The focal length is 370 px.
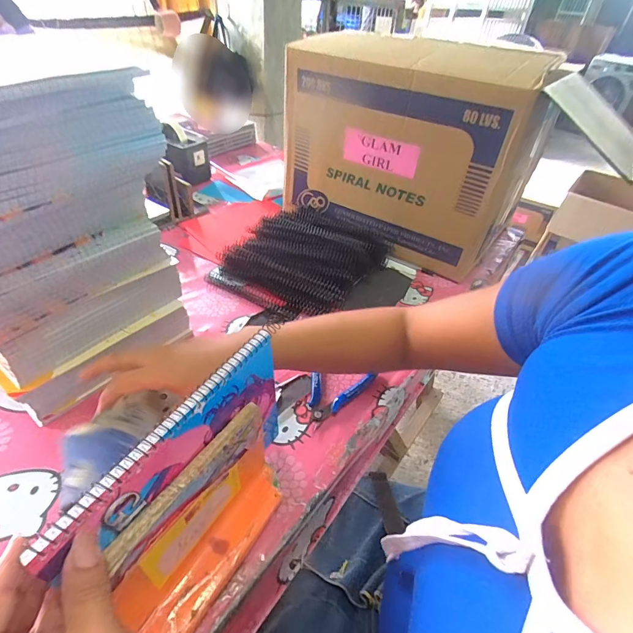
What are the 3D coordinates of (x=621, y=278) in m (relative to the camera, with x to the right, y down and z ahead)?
(0.166, -0.020, 0.203)

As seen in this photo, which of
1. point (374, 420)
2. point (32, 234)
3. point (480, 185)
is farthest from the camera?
point (480, 185)

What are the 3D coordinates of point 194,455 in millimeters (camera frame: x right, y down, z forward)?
(-90, 103, 275)

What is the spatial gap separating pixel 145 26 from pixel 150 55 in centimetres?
14.4

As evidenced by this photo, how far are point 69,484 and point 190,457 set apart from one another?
130 millimetres

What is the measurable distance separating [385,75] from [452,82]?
0.103 m

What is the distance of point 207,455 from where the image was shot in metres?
0.277

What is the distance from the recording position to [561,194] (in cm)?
230.1

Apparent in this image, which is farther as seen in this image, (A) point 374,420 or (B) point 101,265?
(A) point 374,420

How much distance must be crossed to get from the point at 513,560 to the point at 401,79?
23.17 inches

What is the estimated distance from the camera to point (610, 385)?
18.1 centimetres

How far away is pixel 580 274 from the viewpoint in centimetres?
22.4

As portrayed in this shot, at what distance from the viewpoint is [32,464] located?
1.228 feet

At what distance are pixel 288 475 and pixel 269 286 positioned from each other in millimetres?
303

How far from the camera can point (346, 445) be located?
1.332 ft

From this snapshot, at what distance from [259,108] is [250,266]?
178.1 centimetres

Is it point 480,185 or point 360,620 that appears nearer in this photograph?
point 360,620

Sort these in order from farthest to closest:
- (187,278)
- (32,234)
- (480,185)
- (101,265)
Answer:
(187,278) > (480,185) > (101,265) > (32,234)

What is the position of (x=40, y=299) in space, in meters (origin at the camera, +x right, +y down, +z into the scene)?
(-0.259, -0.016, 0.350)

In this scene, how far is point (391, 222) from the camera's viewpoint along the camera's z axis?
26.64 inches

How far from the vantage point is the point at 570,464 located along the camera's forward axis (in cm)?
17.9

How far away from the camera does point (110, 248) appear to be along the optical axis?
378mm

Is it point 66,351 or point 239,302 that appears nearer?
point 66,351
